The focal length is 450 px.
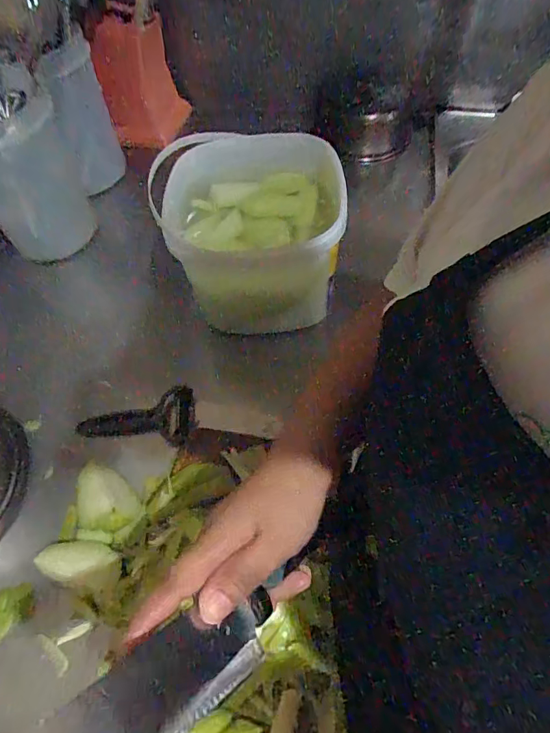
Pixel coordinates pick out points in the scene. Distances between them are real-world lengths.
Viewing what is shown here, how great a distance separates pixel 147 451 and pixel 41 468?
0.394 ft

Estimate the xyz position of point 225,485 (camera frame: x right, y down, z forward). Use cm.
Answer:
(-5.3, 12.5, 48.0)

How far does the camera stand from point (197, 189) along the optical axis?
0.606m

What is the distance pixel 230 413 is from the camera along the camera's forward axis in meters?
0.746

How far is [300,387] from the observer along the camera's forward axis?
0.710m

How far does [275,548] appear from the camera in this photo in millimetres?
257

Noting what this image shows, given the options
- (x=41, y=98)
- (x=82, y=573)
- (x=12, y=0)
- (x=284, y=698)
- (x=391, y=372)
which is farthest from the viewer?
(x=41, y=98)

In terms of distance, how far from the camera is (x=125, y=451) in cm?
57.0

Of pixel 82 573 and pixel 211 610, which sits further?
pixel 82 573

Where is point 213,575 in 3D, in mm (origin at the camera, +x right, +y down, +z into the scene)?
(-34, 114, 248)

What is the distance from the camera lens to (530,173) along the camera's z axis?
296 millimetres

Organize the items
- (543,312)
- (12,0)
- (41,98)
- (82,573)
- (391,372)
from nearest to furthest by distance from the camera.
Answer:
(543,312)
(391,372)
(82,573)
(12,0)
(41,98)

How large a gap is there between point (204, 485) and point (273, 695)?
0.634 ft

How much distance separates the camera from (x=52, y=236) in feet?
2.383

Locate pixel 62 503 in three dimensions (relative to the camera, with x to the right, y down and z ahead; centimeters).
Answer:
(-25.3, 16.3, 54.0)

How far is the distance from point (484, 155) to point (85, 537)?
510 millimetres

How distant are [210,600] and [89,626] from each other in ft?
0.979

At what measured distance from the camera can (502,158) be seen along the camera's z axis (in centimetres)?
29.0

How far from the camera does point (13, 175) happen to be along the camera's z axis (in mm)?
619

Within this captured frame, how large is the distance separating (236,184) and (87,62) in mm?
282

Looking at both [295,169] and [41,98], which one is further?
[41,98]

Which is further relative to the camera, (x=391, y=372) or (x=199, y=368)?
(x=199, y=368)

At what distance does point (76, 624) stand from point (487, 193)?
53.8cm
